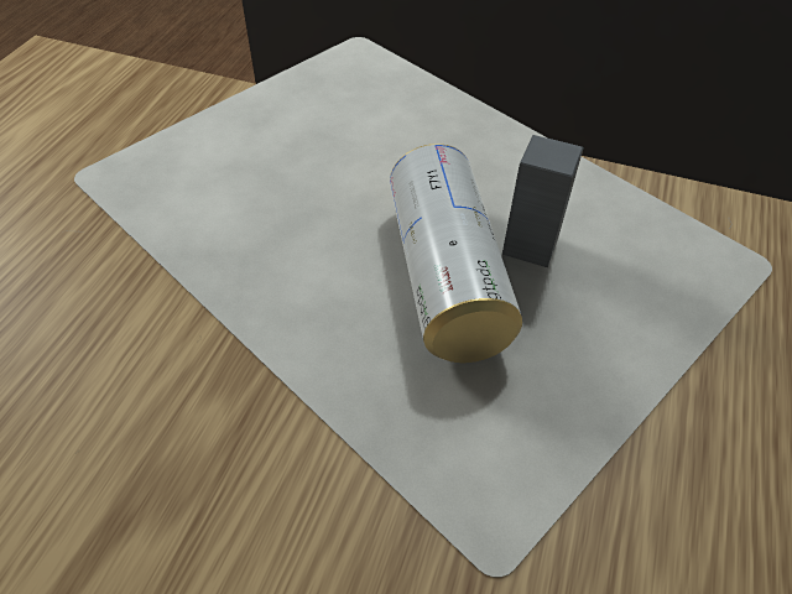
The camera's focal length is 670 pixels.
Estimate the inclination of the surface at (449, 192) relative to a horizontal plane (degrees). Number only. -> 4
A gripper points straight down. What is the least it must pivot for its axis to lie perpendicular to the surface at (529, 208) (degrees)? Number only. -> 90
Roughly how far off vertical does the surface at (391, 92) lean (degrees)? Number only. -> 90
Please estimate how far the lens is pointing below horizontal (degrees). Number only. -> 50
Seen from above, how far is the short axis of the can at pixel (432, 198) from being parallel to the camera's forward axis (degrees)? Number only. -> 82
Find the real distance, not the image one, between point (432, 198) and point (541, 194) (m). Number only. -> 0.06
